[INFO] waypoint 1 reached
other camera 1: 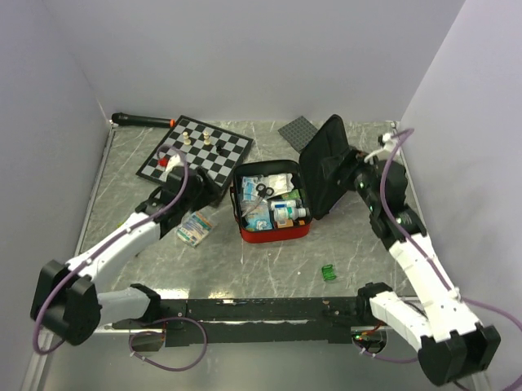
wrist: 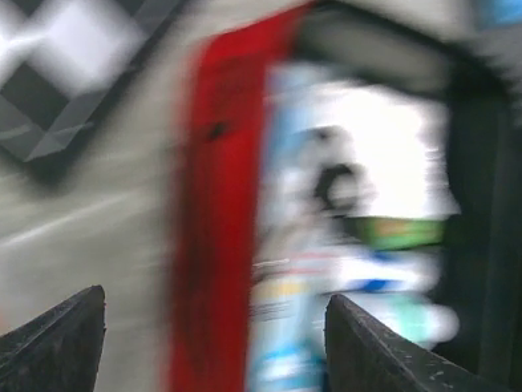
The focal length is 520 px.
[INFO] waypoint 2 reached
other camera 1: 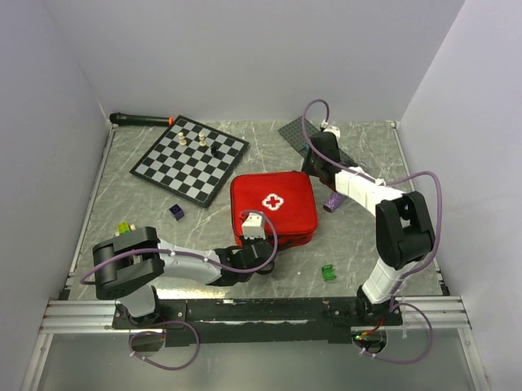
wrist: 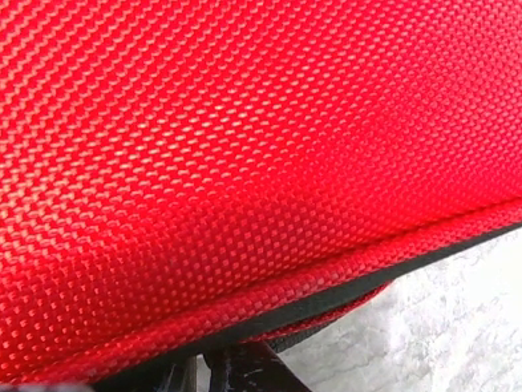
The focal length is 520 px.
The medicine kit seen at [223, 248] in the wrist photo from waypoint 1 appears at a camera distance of 24.8 cm.
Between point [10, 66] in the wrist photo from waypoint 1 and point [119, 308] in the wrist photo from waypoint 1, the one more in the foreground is point [10, 66] in the wrist photo from waypoint 1.
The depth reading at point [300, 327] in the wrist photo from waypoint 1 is 31.7 cm.
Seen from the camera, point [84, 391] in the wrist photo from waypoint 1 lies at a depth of 12.4 cm.
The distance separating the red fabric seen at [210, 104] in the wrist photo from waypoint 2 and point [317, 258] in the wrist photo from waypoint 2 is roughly 3.4 cm.
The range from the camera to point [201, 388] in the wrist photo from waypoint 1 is 25.7 cm.
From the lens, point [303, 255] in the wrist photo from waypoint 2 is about 9.5 cm away.
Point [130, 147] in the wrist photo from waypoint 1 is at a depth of 27.9 cm.
